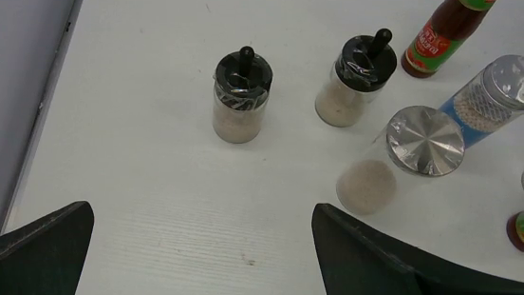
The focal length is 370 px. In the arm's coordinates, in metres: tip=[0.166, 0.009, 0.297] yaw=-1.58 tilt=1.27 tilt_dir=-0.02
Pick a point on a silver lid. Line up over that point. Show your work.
Silver lid: pixel (425, 144)
Where the gripper would land: (205, 278)
Error right in the image ≈ 0.188 m
Error up in the image ≈ 0.097 m
Image right, in the arm's axes = (cos(yaw), sin(yaw)) = (cos(-1.58), sin(-1.58)) = (-0.009, -1.000)
Image up, in the arm's axes = (-sin(yaw), cos(yaw)) = (1.000, -0.009)
Move = error right · image right + error up · image up = 0.188 · (-0.009, -1.000) + 0.097 · (1.000, -0.009) = (0.095, -0.189) m
Goal = tip + move = (0.166, 0.009) + (0.095, -0.189) = (0.261, -0.180) m
Length of the move = √(0.095² + (-0.189)²) = 0.212 m
Lined up to begin with (within 0.02 m)? 0.212 ≥ 0.02, so no
